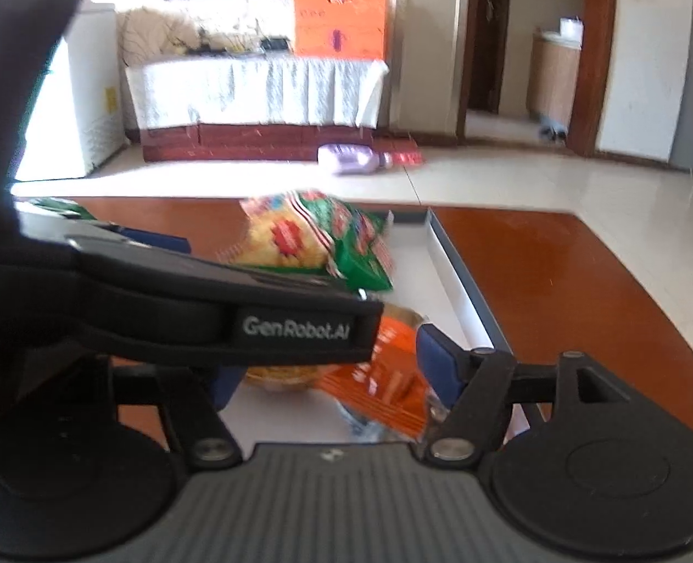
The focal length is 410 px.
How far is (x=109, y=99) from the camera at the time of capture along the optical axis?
1802mm

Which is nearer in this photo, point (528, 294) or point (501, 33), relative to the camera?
point (528, 294)

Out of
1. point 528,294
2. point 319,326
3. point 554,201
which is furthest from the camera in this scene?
point 554,201

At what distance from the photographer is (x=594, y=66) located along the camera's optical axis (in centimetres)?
202.7

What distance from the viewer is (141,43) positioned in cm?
184.9

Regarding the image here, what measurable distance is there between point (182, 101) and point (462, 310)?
1862 mm

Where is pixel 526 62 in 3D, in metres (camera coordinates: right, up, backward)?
(1.683, 1.954, -3.075)

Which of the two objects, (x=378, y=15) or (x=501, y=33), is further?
(x=501, y=33)

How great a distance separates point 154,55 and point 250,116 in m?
0.86

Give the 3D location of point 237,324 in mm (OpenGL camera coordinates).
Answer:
(-27, -11, -98)

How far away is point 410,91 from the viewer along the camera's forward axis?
207.6 cm

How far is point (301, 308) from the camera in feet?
0.35

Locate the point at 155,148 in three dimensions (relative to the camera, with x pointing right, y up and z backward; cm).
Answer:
(-98.0, 65.9, -183.8)

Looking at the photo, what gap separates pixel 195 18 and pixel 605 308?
7.688 feet

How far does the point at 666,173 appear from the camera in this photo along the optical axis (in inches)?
91.77

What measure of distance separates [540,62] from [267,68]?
8.629 ft

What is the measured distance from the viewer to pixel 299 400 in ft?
0.80

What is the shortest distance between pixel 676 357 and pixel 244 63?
1851 millimetres

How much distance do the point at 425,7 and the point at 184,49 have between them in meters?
1.37

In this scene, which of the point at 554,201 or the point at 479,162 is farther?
the point at 479,162

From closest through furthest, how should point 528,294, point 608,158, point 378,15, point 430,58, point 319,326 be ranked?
1. point 319,326
2. point 528,294
3. point 378,15
4. point 430,58
5. point 608,158

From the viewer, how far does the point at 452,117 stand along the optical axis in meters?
2.17

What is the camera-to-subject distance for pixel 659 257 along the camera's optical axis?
1.32 meters
